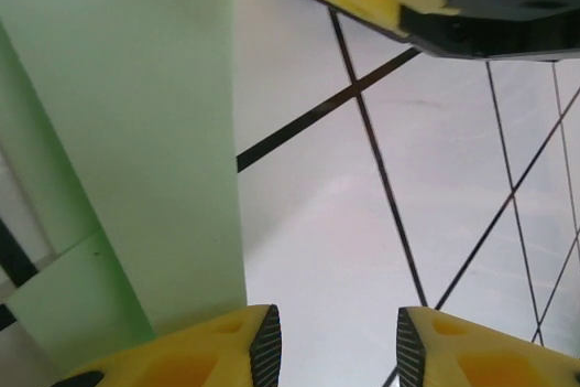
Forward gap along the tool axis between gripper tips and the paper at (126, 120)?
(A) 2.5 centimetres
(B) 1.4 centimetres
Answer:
B
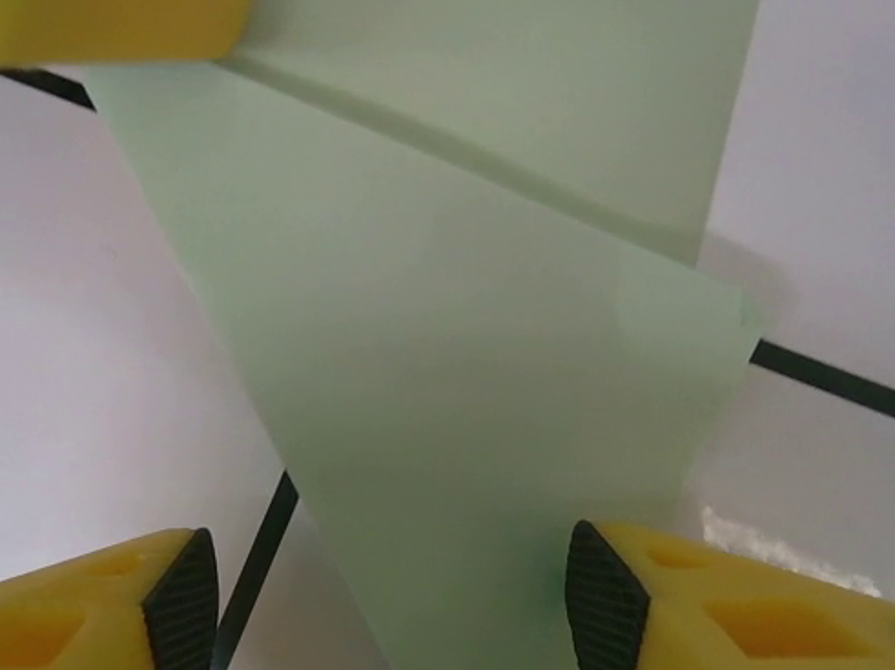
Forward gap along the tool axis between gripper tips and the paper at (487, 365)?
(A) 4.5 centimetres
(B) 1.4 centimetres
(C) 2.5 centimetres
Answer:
C
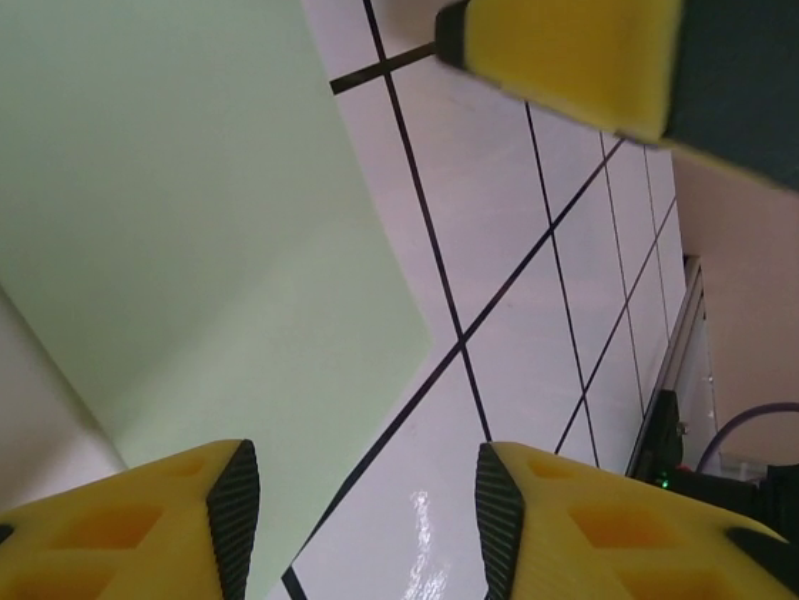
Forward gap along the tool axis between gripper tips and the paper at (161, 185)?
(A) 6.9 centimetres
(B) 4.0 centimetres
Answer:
B
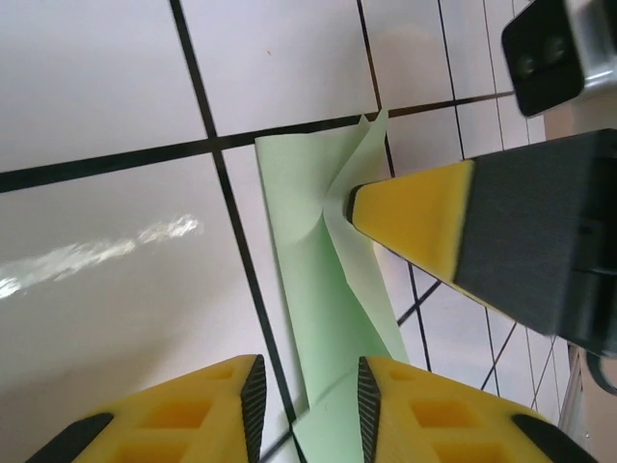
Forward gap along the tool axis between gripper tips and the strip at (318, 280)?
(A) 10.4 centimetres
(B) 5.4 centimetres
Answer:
B
